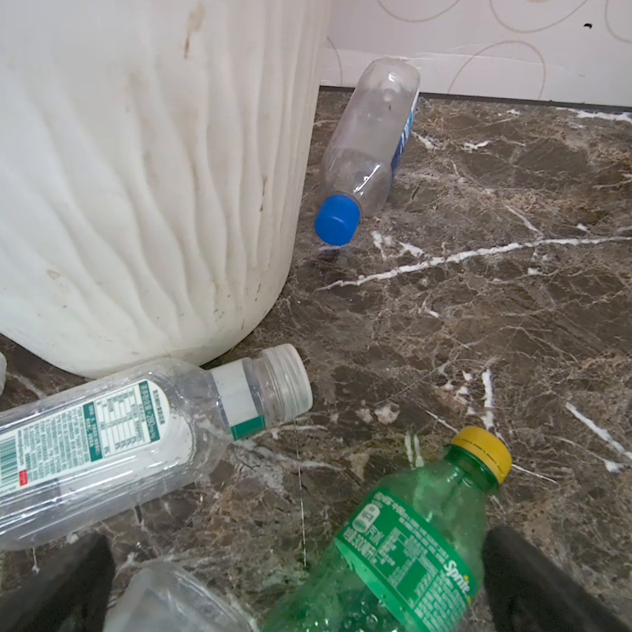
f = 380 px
Does the green bottle at [368, 621] lie farther from the camera than the blue-capped bottle at [364, 152], or closer to it?
Closer
If the green bottle at [368, 621] is your reference, is the blue-capped bottle at [364, 152] up or down in this image?
Up
Robot gripper fingers open to 30 mm: is the blue-capped bottle at [364, 152] narrow enough to fit between them?
No
